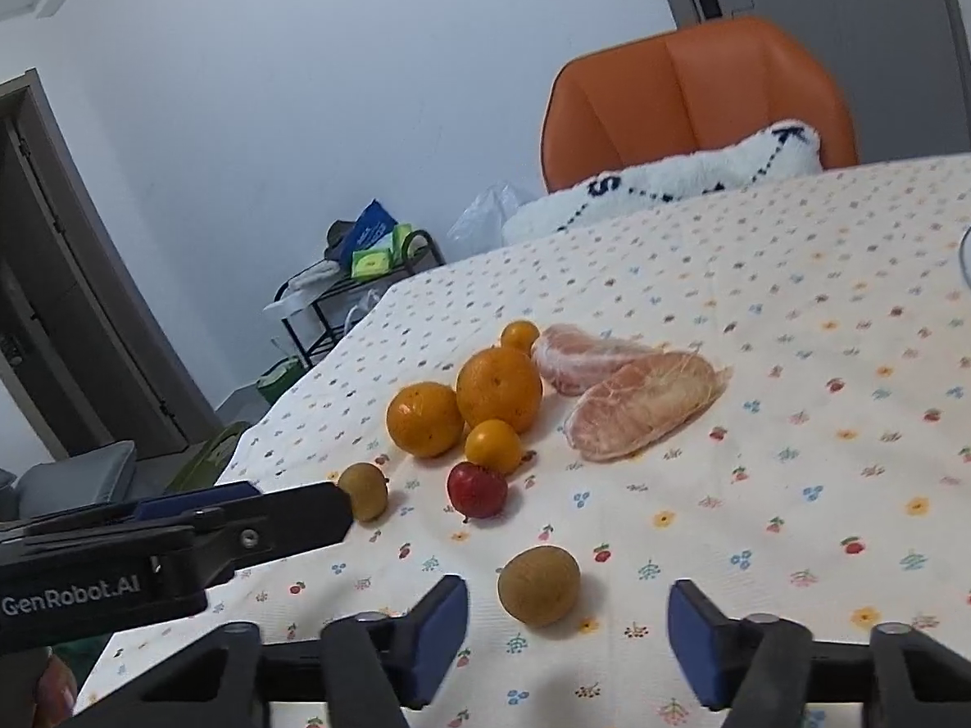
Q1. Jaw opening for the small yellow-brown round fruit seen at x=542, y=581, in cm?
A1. Around 2.8 centimetres

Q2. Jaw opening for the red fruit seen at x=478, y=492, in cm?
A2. Around 2.5 centimetres

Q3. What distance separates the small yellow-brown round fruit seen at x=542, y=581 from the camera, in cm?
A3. Around 19.1 centimetres

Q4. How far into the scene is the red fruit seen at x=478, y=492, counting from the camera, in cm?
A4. Around 24.5 centimetres

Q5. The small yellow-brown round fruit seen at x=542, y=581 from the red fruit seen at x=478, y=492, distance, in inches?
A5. Around 2.6 inches

